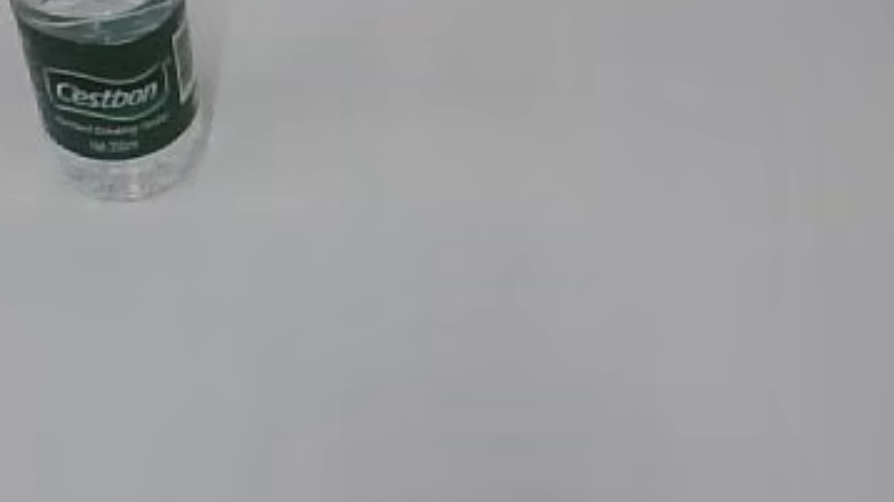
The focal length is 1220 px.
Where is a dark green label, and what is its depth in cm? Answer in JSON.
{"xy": [116, 101], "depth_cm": 41.2}
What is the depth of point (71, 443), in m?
0.390
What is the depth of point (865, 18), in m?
0.500
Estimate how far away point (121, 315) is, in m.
0.422
